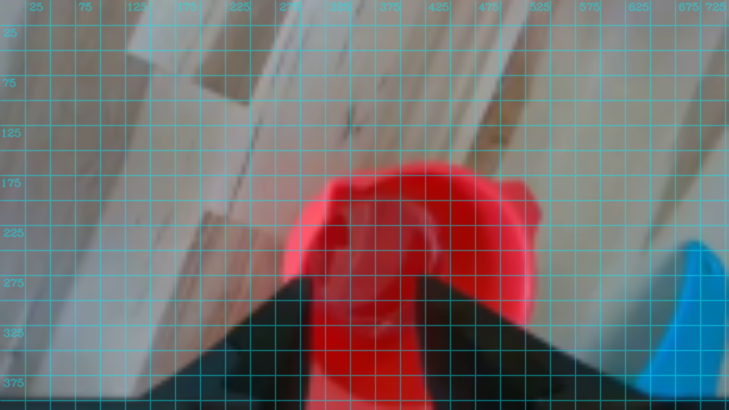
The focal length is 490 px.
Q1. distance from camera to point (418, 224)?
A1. 170mm

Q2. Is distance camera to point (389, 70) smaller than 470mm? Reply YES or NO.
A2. YES

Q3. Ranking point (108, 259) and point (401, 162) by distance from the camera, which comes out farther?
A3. point (401, 162)

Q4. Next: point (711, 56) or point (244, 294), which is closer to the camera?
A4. point (244, 294)

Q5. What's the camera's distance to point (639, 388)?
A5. 214mm

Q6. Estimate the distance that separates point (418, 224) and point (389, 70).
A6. 62mm

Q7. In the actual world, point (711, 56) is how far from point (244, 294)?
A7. 235mm

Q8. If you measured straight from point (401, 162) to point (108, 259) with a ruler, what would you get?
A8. 115mm

